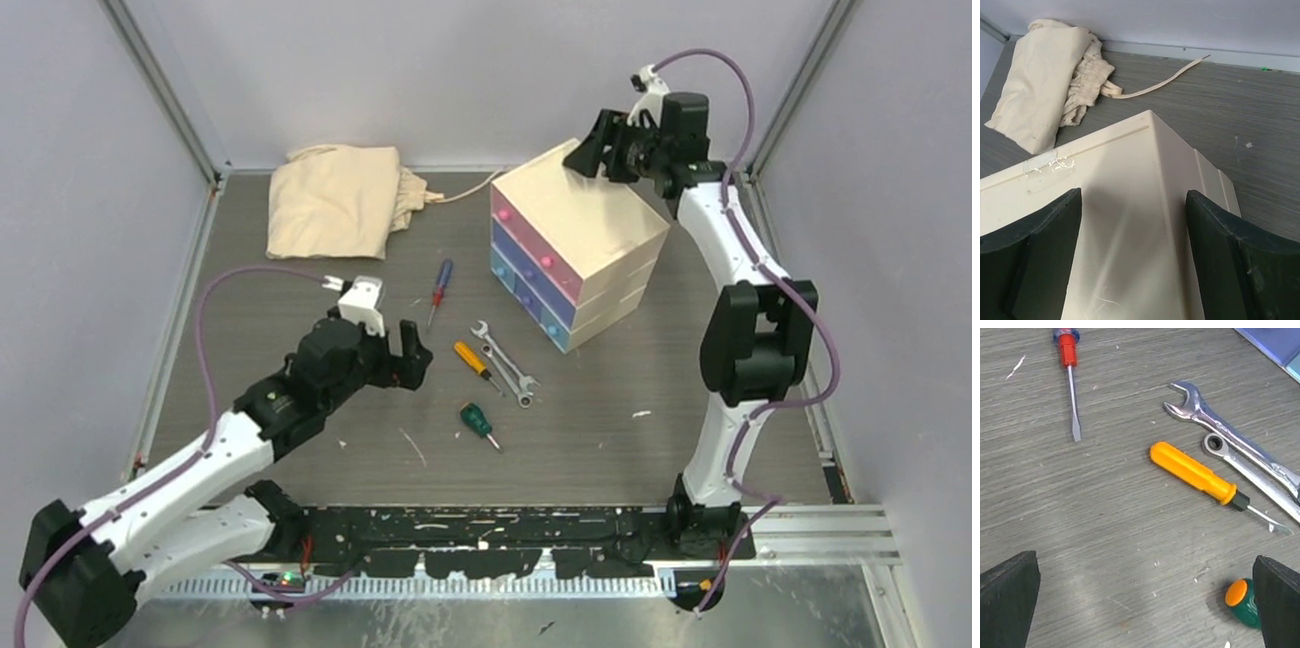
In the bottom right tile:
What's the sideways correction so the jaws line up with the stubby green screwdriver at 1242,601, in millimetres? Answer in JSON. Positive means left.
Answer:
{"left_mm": -67}
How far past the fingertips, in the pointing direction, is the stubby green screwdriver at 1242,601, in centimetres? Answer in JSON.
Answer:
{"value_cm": 4.8}
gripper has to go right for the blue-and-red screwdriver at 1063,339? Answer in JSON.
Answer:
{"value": false}
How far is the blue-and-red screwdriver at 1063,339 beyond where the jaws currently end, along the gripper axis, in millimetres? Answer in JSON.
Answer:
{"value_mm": 209}
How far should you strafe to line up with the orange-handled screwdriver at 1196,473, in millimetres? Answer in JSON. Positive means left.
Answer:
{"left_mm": -36}
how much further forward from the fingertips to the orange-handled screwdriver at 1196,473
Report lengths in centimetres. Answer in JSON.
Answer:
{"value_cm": 13.6}
